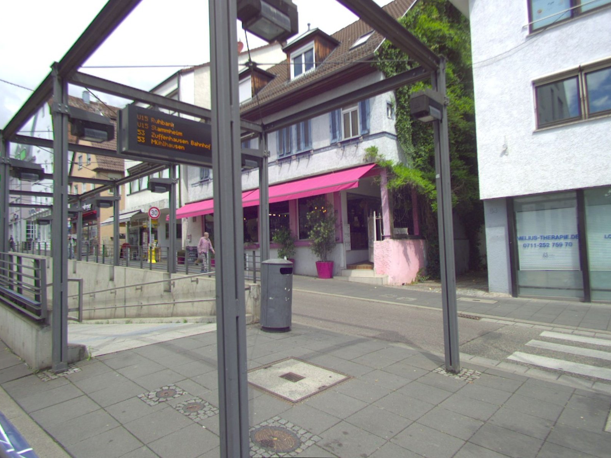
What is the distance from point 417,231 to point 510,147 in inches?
181

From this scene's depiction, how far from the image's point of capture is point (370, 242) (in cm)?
1408

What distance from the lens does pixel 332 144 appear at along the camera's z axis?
1417 cm

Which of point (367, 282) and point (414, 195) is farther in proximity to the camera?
point (414, 195)

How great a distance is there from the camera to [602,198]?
8.96 m

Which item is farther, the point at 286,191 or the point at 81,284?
the point at 286,191

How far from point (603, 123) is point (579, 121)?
0.44m

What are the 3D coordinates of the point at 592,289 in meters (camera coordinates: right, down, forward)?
(6.56, 1.35, 8.88)

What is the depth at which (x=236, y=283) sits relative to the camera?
40.6 ft

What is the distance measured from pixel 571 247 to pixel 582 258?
33 cm

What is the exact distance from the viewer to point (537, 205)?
9.79 metres

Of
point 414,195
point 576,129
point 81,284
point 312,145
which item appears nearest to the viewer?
point 576,129

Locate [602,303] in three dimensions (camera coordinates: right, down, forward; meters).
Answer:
(6.44, 1.58, 8.44)

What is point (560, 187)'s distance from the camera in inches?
372

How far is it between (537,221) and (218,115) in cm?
1008

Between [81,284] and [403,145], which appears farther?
[403,145]

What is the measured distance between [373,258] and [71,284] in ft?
32.8

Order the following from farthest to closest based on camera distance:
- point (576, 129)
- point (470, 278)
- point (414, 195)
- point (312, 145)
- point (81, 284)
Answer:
1. point (312, 145)
2. point (414, 195)
3. point (470, 278)
4. point (81, 284)
5. point (576, 129)

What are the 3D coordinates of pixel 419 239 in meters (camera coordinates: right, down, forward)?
(4.05, 0.38, 13.65)

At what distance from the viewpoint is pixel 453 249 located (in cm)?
410

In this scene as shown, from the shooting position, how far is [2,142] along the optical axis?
237 inches

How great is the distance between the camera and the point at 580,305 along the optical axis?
8.37 m

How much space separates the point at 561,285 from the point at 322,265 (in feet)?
22.9
